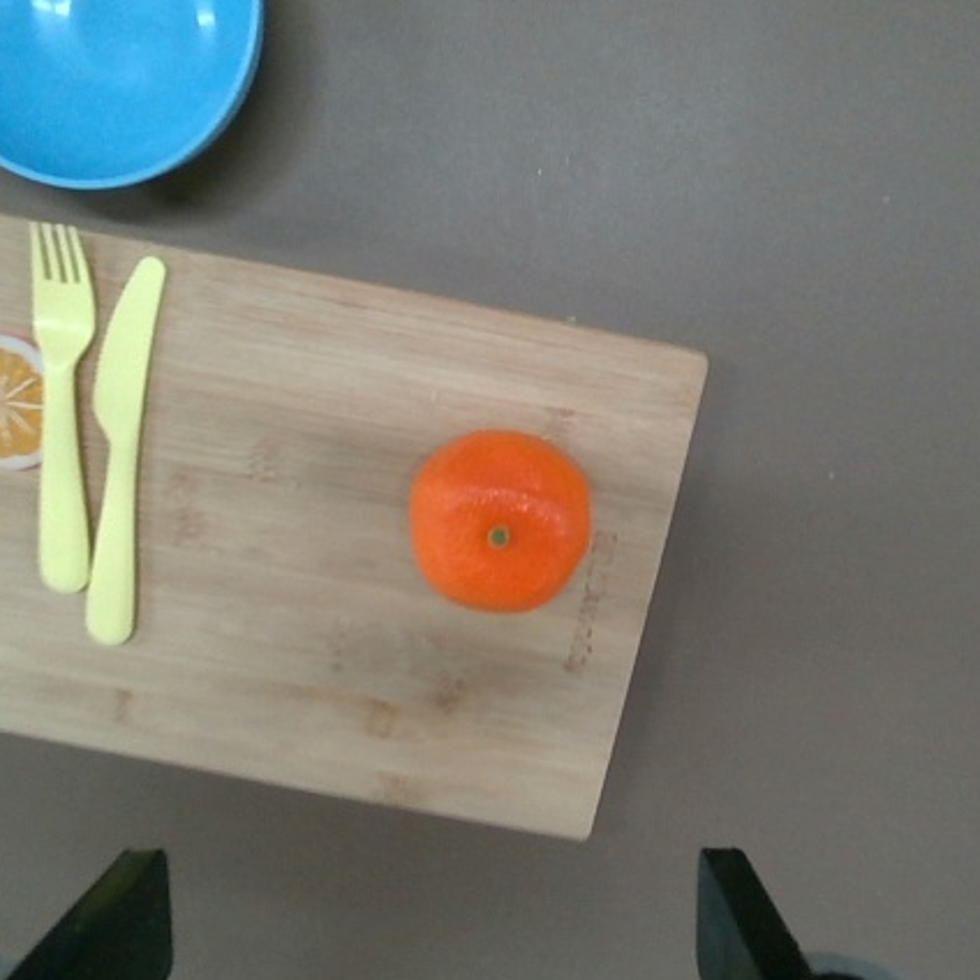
Q: Along the tool's pointing axis, how far past the tip is the yellow plastic fork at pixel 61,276?
A: 21.8 centimeters
Q: Tell me the horizontal and vertical moves to align the end effector with the yellow plastic fork.
A: left: 16.9 centimeters; up: 14.9 centimeters
Q: Find the offset of the orange at pixel 498,502 from the fingertip point, expressed in the gripper frame.
A: right: 1.2 centimeters; up: 5.7 centimeters; forward: 17.7 centimeters
Q: Where's the wooden cutting board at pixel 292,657 relative to the claw, left or right?
A: left
Q: What's the depth of the wooden cutting board in this frame?
A: 41.5 centimeters
